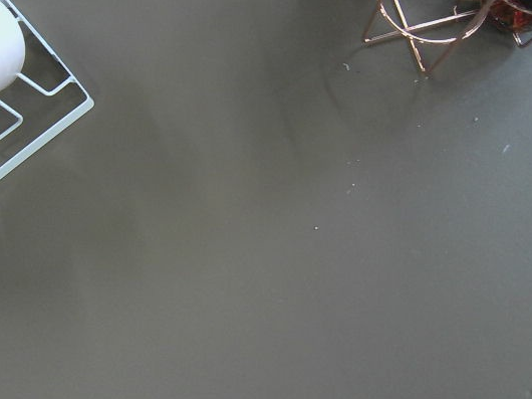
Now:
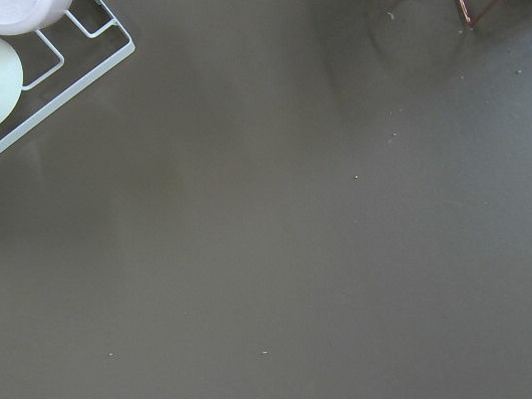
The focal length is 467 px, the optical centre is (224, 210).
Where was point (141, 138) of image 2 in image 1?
[100, 193]
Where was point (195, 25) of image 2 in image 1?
[153, 80]
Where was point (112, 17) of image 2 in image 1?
[70, 75]
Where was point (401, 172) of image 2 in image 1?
[358, 223]
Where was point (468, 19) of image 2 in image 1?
[423, 68]
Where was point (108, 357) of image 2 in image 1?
out of view
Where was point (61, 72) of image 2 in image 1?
[21, 129]
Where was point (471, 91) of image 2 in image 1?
[428, 140]
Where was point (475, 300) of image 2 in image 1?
[436, 353]
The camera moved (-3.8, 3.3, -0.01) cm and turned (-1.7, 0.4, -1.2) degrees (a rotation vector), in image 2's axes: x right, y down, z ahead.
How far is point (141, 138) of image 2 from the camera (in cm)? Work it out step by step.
Match in image 1: (100, 193)
Lens distortion: small
Without the rotation = (100, 193) rotated by (1.7, -0.4, 1.2) degrees = (97, 176)
Shift in x = 97 - 141 = -44 px
Pixels from centre = 97 - 224 = -127 px
Depth = (focal length × move right - pixels from centre × move ahead) / shift = (467 × (-3.8) - (-127) × (-0.01)) / (-44) = (-1774.6 - 1.27) / (-44) = -1775.87 / (-44) = 40.4 cm
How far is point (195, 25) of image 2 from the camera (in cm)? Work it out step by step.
Match in image 1: (153, 80)
Lens distortion: small
Without the rotation = (153, 80) rotated by (1.7, -0.4, 1.2) degrees = (152, 63)
Shift in x = 152 - 195 = -43 px
Pixels from centre = 152 - 224 = -72 px
Depth = (focal length × move right - pixels from centre × move ahead) / shift = (467 × (-3.8) - (-72) × (-0.01)) / (-43) = (-1774.6 - 0.72) / (-43) = -1775.32 / (-43) = 41.3 cm
